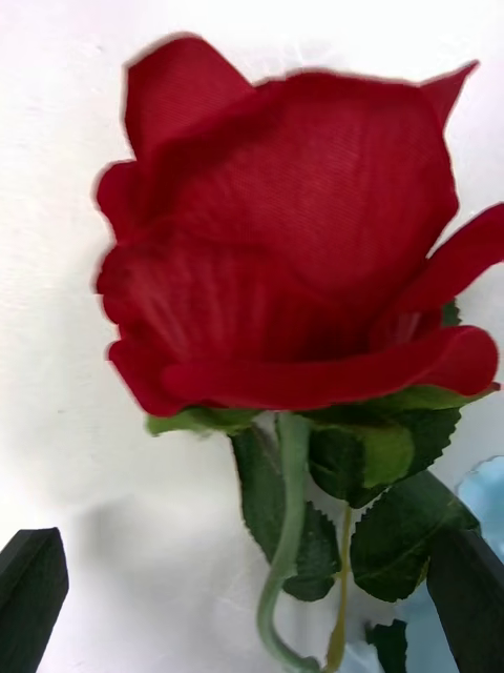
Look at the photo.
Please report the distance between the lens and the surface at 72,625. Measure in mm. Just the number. 126
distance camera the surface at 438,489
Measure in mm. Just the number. 109
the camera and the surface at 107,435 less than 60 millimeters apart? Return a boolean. false
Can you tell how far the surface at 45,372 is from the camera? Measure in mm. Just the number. 117
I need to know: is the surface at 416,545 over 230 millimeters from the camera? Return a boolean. false
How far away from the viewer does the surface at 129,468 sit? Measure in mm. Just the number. 123
